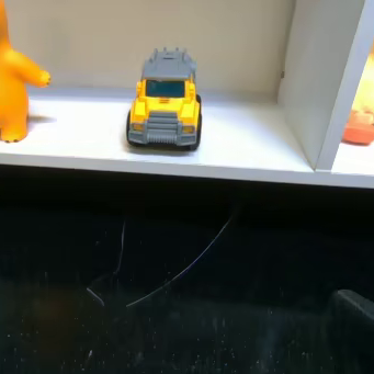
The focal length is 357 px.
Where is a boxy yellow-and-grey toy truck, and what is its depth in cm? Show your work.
Position in the image: (165, 101)
Opposite edges: (137, 95), (200, 101)
Apparent size = √((200 - 137)² + (101 - 95)²) = 63 px
Actual size ≈ 5.3 cm
Distance from the camera = focal length × actual size / apparent size = 357 × 5.3 / 63 = 30.0 cm
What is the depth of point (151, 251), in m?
0.337
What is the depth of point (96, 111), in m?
0.398
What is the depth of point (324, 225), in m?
0.364
